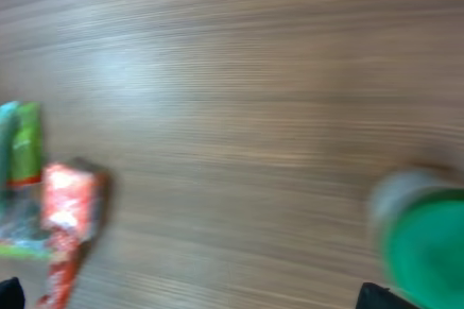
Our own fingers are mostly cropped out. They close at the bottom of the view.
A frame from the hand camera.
the green-lidded jar near (x=456, y=238) lateral offset from jaws (inches):
right 4.5
camera range to the green-lidded jar near (x=456, y=238) (inches):
5.8
